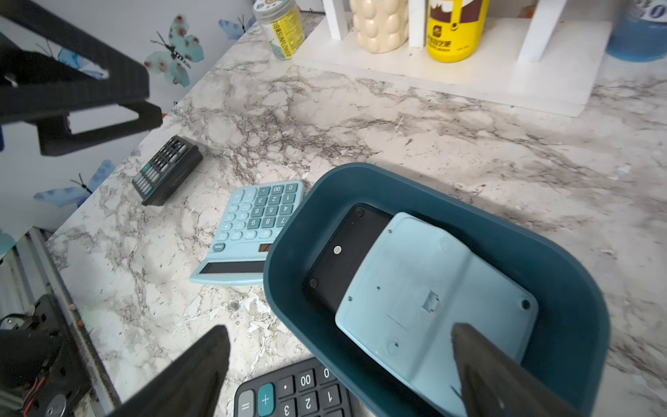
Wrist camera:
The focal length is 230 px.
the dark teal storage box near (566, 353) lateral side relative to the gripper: Right
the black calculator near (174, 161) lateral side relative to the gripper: Left
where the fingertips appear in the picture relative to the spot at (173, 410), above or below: Above
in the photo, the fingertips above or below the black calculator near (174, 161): Below
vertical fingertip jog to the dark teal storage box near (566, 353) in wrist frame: 7 centimeters down
